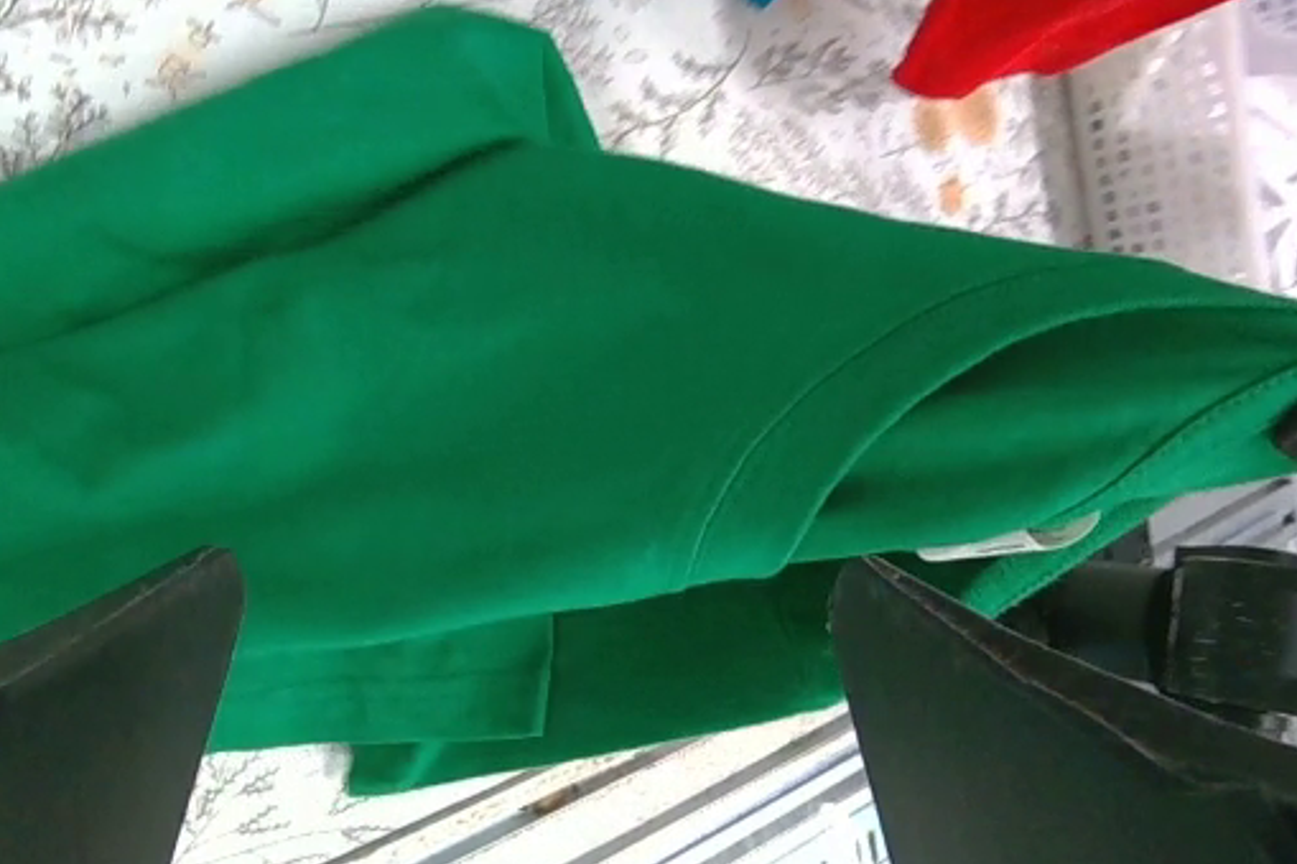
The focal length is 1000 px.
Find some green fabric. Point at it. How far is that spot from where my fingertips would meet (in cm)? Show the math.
Where the fingertips would meet: pixel (523, 573), depth ≈ 14.9 cm
Green fabric: pixel (538, 421), depth ≈ 26.3 cm
Ahead = object depth - fingertip depth = 26.3 - 14.9 = 11.4 cm
Right of the fingertips ≈ 0.1 cm
Down from the fingertips ≈ -2.6 cm
Total distance = √(ahead² + right² + down²) = √(11.4² + 0.1² + (-2.6)²) = 11.7 cm
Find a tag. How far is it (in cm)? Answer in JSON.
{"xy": [1033, 539], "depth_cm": 21.3}
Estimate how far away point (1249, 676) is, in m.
0.447
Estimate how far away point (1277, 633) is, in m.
0.441
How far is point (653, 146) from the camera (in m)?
0.430
